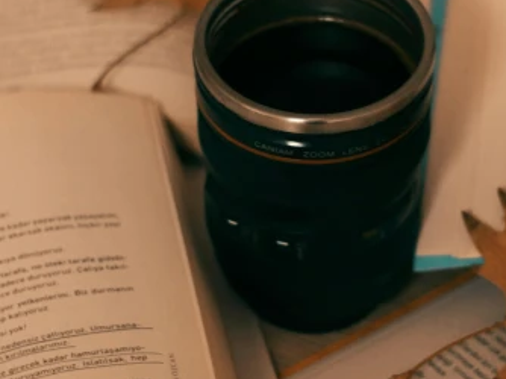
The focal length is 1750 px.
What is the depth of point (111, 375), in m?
0.534
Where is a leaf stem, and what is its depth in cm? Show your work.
Position in the image: (137, 47)
Edges: (91, 85), (185, 9)
Size in the image = √((185 − 91)² + (85 − 9)²) = 121 px
True size ≈ 4.3 cm
Depth = focal length × true size ÷ size in the image = 1750 × 4.3 ÷ 121 = 62.2 cm
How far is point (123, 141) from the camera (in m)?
0.596
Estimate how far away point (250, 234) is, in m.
0.568
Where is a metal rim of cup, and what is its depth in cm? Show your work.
Position in the image: (314, 120)
Edges: (196, 41), (432, 53)
Size in the image = √((432 − 196)² + (53 − 41)²) = 236 px
True size ≈ 7.2 cm
Depth = focal length × true size ÷ size in the image = 1750 × 7.2 ÷ 236 = 53.4 cm
